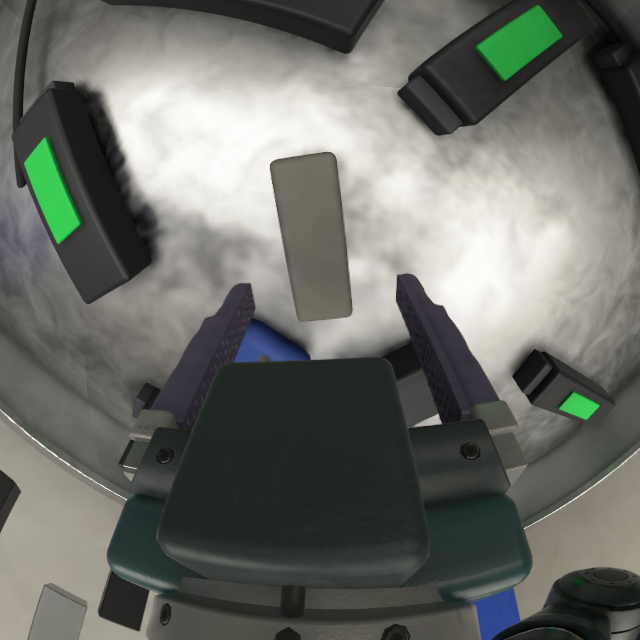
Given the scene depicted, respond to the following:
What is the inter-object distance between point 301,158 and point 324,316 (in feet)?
0.432

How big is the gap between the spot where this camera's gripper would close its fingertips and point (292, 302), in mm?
135

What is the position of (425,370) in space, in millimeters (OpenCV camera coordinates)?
(42, 20, 113)

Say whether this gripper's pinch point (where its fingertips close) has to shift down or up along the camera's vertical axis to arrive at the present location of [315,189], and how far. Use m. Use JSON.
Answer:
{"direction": "up", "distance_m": 0.079}

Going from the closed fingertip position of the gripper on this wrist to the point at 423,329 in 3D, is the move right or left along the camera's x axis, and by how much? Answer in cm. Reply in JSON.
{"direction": "right", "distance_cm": 3.9}

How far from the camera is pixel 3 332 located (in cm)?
33.5

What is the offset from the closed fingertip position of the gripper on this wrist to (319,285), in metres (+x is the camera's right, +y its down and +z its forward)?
(-0.003, -0.012, 0.077)

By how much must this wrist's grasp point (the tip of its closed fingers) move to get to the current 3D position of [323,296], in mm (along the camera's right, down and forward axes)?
(1, -3, 82)

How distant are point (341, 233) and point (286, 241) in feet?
0.140

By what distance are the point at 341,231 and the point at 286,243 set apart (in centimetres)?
4.3

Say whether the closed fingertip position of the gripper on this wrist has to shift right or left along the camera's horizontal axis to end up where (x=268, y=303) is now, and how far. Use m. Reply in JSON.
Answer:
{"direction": "left", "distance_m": 0.054}

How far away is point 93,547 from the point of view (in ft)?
1.763

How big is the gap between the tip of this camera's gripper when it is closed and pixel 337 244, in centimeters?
7.3

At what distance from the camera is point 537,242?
25.2cm

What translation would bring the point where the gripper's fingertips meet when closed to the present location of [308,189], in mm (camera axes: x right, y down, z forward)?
(-11, -79, 37)

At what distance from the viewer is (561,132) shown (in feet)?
0.619

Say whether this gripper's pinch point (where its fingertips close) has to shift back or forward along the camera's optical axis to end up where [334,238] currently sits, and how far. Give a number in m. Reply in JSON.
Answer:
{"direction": "forward", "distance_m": 0.056}

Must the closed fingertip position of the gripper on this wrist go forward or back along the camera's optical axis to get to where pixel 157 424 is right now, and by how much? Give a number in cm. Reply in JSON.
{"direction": "back", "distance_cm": 9.3}

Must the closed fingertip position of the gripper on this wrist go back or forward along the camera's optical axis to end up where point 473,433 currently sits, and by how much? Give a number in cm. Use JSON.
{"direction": "back", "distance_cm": 11.0}

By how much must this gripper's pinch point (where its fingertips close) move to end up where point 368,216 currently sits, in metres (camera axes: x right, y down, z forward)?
(0.040, -0.075, 0.084)
